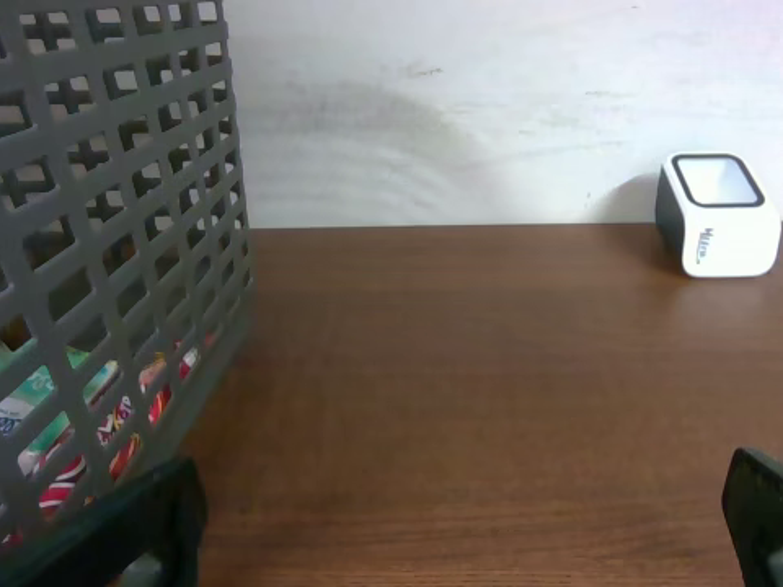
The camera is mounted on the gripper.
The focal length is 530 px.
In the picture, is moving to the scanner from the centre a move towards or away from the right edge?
towards
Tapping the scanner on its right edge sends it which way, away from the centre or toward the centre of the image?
toward the centre
